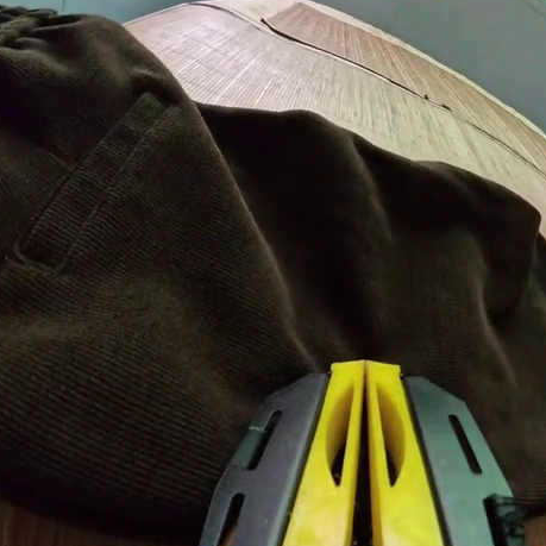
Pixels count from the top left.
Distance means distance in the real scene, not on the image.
### how far is it pixel (86, 523) to pixel (115, 125)
Roughly is fine.
~195 millimetres.

### how far is it pixel (396, 263) to pixel (458, 384)
Roughly is fine.
~94 millimetres.

### how far is it pixel (418, 352) to pixel (189, 143)
Roughly is fine.
~189 millimetres.

### What's the camera depth reading for pixel (396, 263)? Roughly is fine.
~225 millimetres.

### Find the distance between pixel (418, 352) and the camera. Roughly is fine.
~193 millimetres.

